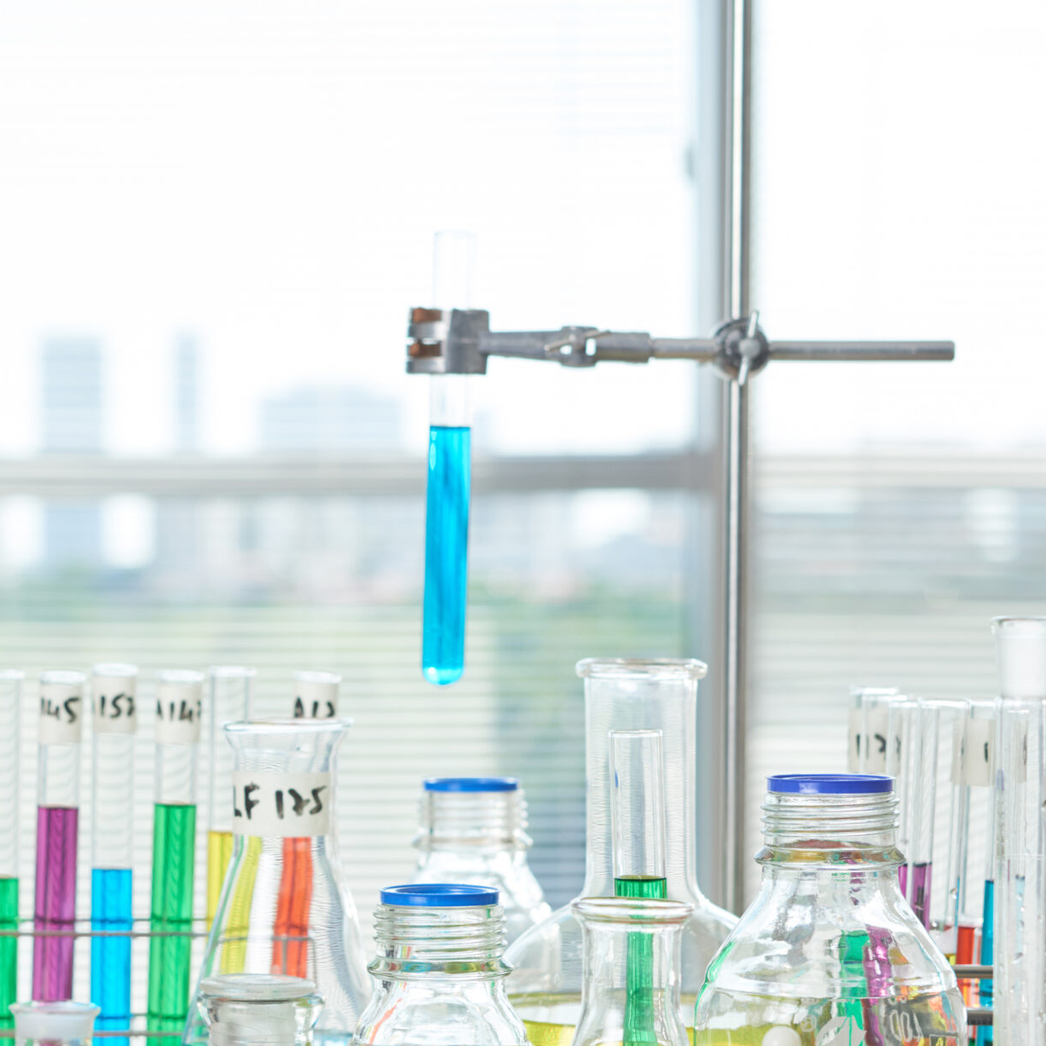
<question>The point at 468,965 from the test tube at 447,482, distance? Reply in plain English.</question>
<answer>~199 mm</answer>
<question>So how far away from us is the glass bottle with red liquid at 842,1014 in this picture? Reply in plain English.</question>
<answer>It's about 1064 mm away.</answer>
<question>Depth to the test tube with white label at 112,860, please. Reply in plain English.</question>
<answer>Looks like 1276 mm.</answer>
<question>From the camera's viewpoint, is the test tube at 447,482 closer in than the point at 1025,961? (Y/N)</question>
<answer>N</answer>
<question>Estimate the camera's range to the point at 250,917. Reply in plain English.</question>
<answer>The point at 250,917 sits about 1181 mm away.</answer>
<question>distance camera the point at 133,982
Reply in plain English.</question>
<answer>Close to 1271 mm.</answer>
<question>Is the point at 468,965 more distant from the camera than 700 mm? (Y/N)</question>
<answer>Y</answer>
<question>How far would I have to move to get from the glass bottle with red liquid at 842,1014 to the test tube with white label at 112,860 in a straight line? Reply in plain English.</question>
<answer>Approximately 325 mm.</answer>
